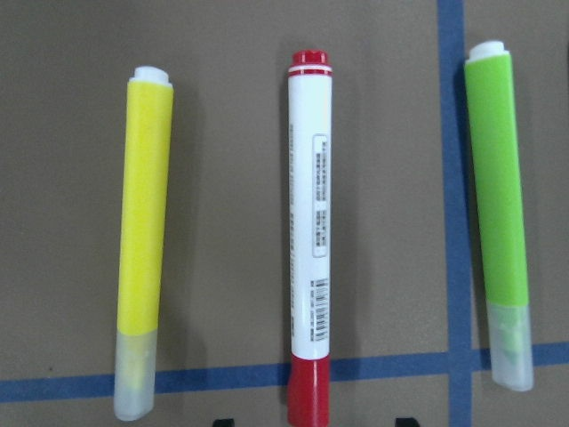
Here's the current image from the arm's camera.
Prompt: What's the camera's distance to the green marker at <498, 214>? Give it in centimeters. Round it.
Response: 15 cm.

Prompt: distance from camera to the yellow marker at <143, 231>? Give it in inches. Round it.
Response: 6 in.

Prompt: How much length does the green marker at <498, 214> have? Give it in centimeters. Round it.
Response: 13 cm.

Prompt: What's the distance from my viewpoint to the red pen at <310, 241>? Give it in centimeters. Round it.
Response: 15 cm.

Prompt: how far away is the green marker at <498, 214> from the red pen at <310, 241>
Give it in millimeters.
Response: 70 mm.

